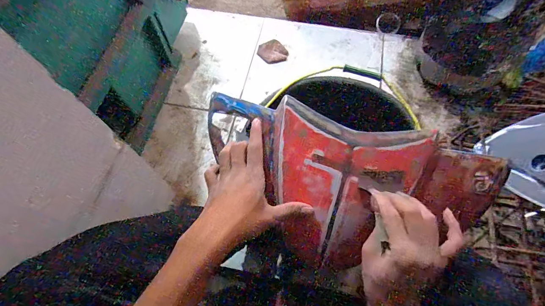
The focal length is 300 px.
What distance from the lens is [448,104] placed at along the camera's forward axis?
833mm

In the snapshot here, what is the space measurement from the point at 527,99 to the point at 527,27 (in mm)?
184

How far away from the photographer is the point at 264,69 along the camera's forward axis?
0.920 metres

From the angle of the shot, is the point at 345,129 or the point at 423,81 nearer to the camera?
the point at 345,129

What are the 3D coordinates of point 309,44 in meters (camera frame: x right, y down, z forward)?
(0.121, -0.352, 0.964)

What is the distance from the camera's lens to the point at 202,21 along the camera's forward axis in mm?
1013

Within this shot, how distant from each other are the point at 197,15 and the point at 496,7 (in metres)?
0.887

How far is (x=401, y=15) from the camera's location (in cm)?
92.8

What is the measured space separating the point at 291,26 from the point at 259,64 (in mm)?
195

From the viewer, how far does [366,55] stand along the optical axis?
36.80 inches

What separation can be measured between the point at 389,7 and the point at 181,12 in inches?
25.91

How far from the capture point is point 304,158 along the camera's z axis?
1.246ft

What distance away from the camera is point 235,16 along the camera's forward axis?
1.012 metres

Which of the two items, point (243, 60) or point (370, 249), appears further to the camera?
point (243, 60)

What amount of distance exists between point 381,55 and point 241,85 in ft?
1.467

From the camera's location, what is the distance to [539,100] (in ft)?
2.282

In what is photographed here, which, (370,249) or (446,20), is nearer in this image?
(370,249)

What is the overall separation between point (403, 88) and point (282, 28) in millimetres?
434

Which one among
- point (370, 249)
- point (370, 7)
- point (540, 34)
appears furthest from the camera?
point (370, 7)

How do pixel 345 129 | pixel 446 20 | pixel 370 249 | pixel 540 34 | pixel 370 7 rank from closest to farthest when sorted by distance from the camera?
pixel 370 249, pixel 345 129, pixel 540 34, pixel 446 20, pixel 370 7

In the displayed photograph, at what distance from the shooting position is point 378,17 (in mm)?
955

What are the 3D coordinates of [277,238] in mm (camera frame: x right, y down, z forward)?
(6, 102, 355)

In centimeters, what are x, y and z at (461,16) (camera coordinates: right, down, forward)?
(53.5, -38.7, 84.1)
